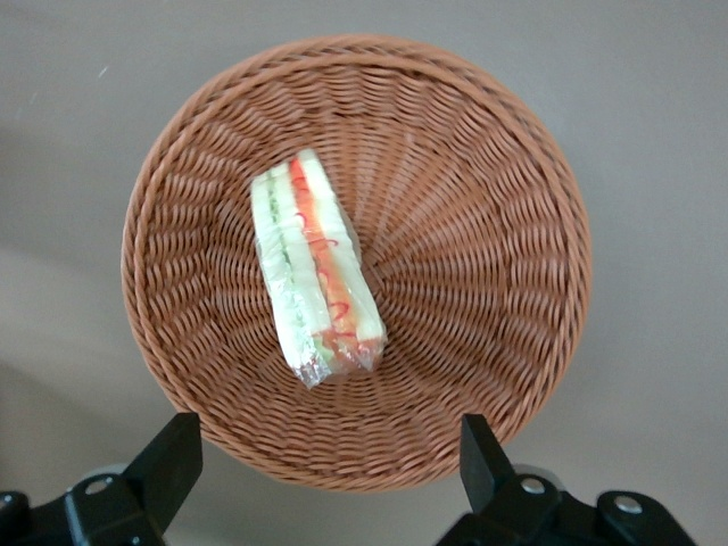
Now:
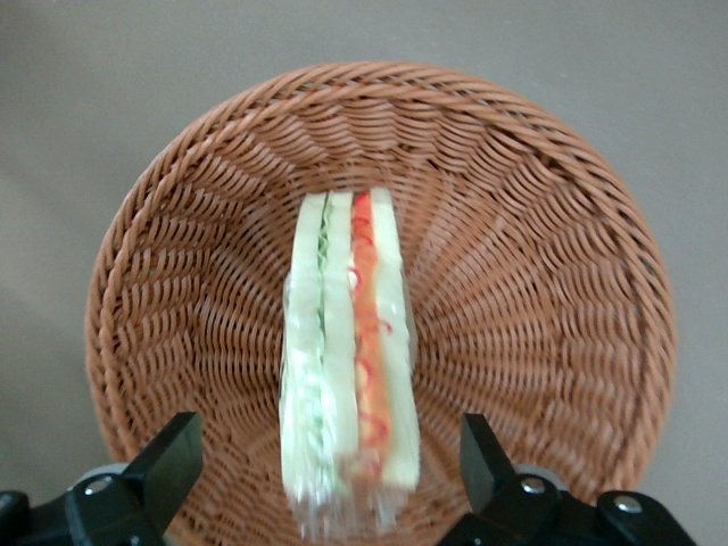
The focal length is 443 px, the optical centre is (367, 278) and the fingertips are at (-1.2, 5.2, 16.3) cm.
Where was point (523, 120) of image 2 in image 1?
[380, 51]
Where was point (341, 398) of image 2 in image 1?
[312, 299]
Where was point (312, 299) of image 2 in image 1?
[274, 244]
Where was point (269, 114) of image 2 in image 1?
[195, 128]
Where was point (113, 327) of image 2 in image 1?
[153, 329]
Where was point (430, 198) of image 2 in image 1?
[348, 142]
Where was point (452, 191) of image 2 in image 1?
[363, 129]
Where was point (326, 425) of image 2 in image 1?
[305, 318]
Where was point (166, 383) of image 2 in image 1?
[211, 363]
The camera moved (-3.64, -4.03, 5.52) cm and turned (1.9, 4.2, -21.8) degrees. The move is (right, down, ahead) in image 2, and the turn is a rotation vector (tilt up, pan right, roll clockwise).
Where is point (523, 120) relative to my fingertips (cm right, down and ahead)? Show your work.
Same point in image 1: (380, 51)
Lens distortion: small
With the camera's turn undone = (380, 51) rotated by (-1.9, -4.2, 21.8) degrees = (427, 85)
Disparity in x = 427 − 523 = -96 px
Pixels from centre = 427 − 367 = 60 px
Depth = (focal length × move right − pixels from centre × move ahead) / disparity = (443 × (-3.64) − 60 × 5.52) / (-96) = (-1612.52 − 331.2) / (-96) = -1943.72 / (-96) = 20.2 cm
Right of the camera = (x − centre x) × depth / focal length = (523 − 367) × 20.2 / 443 = 7.1 cm
Down from the camera = (y − centre y) × depth / focal length = (120 − 278) × 20.2 / 443 = -7.2 cm
Offset = (right, down, depth) − fingertips = (7.1, -7.2, 20.2) − (-1.2, 5.2, 16.3) = (8.3, -12.4, 3.9) cm
Would closing now pinch that exact spot? no
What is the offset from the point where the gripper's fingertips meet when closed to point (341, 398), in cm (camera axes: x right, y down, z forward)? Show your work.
Same point in image 1: (312, 299)
Lens distortion: small
With the camera's turn undone = (312, 299) rotated by (-1.9, -4.2, 21.8) degrees = (273, 285)
Disparity in y = 285 − 398 = -113 px
Pixels from centre = 285 − 278 = 7 px
Depth = (focal length × move down − pixels from centre × move ahead) / disparity = (443 × (-4.03) − 7 × 5.52) / (-113) = (-1785.29 − 38.64) / (-113) = -1823.93 / (-113) = 16.1 cm
Right of the camera = (x − centre x) × depth / focal length = (341 − 367) × 16.1 / 443 = -0.9 cm
Down from the camera = (y − centre y) × depth / focal length = (398 − 278) × 16.1 / 443 = 4.4 cm
Offset = (right, down, depth) − fingertips = (-0.9, 4.4, 16.1) − (-1.2, 5.2, 16.3) = (0.3, -0.8, -0.2) cm
Would closing now pinch that exact spot? yes
